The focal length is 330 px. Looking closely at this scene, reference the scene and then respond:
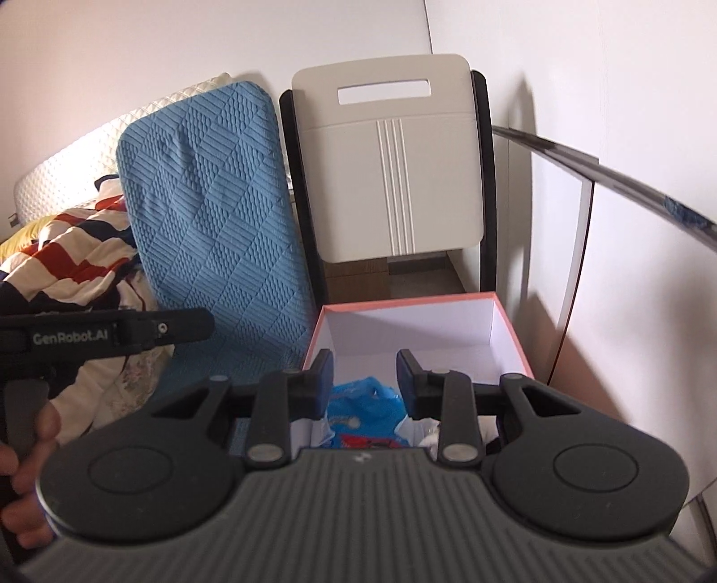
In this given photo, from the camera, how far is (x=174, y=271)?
56.9 cm

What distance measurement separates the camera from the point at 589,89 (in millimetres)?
290

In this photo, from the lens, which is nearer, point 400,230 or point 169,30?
point 400,230

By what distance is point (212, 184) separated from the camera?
49.5 cm

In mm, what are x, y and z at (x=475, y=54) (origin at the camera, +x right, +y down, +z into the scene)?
(275, -571, 646)

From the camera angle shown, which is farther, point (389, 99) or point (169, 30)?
point (169, 30)

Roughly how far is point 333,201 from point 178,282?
13.64 inches

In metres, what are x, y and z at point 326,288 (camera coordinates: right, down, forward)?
(-0.070, 0.006, 0.596)

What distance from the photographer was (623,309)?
31.3cm

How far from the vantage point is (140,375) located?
0.540 m

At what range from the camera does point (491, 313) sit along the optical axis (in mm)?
539

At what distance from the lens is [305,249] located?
548mm

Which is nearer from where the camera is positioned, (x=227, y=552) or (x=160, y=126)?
(x=227, y=552)

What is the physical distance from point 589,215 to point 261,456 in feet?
1.529

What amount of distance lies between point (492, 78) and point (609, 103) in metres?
0.423

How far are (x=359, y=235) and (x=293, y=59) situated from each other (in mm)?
976

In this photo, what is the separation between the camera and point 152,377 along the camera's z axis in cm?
57.1
